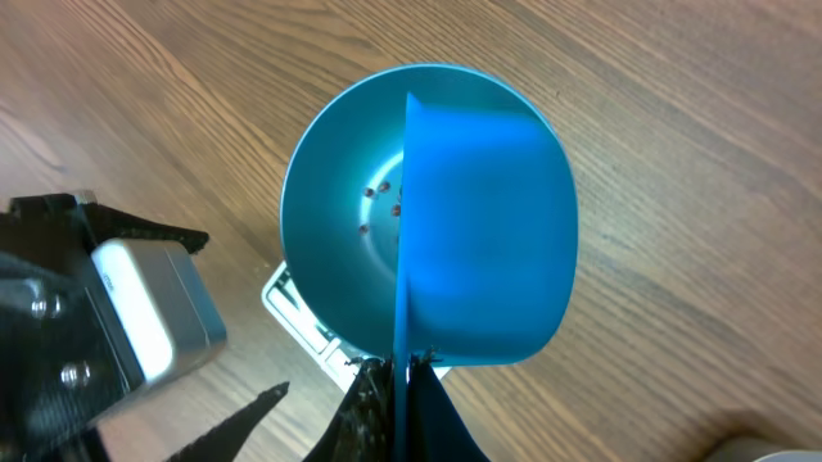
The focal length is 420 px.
Distance from the end of the fingers to the blue bowl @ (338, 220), please.

From the fingertips, the distance to the blue bowl comes to 204 mm.

how far do the fingers have to go forward to get to the white scale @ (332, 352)

The gripper's remaining advance to be level with the white scale is 188 mm.

How far should you strafe to line up with the white scale?

The TCP must translate sideways to align with the white scale, by 61 mm left.

